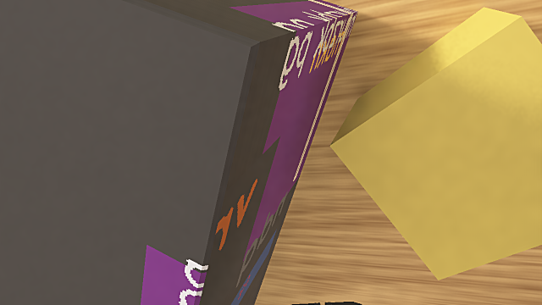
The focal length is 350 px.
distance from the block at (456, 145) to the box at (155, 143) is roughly 0.063 meters
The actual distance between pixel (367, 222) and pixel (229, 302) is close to 0.068 meters.
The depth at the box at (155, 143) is 0.057 meters.
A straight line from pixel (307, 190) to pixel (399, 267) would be 0.050 meters long.
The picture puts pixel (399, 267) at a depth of 0.147 meters.
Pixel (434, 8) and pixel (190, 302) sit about 0.105 meters from each other.
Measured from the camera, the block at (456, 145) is 0.077 meters away.
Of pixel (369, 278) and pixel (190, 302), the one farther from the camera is pixel (369, 278).
